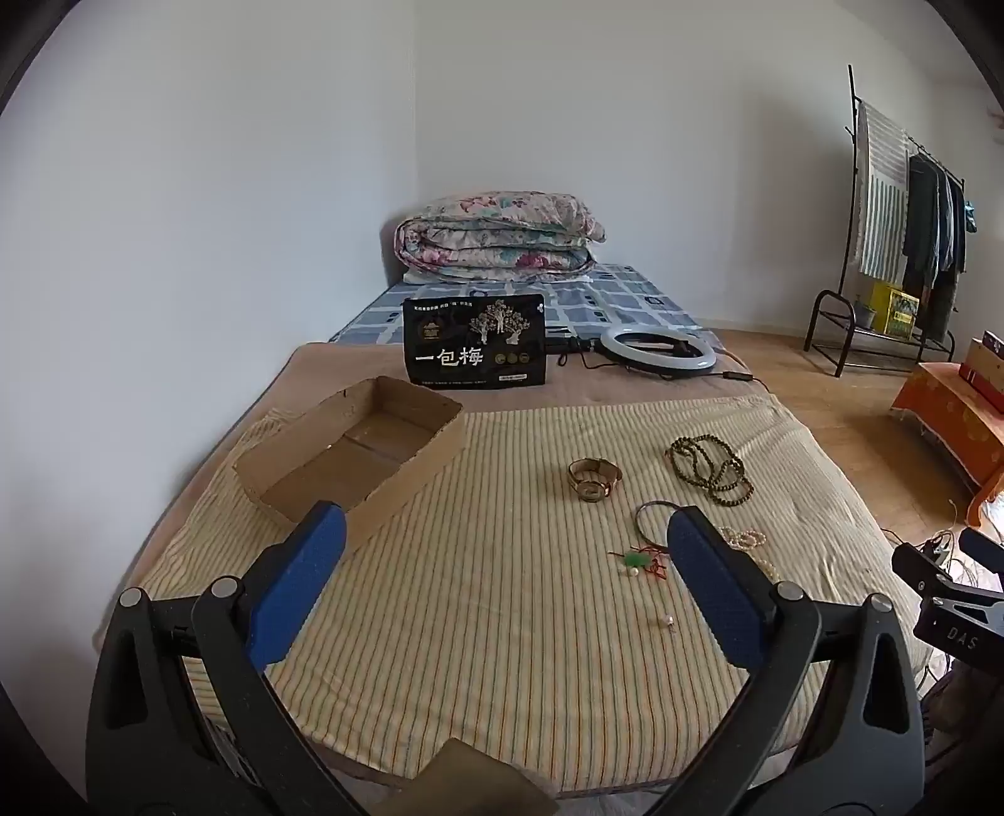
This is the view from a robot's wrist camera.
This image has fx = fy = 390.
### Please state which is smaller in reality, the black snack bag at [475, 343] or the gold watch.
the gold watch

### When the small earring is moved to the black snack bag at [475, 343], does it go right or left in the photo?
left

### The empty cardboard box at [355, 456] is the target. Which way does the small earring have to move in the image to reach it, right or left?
left

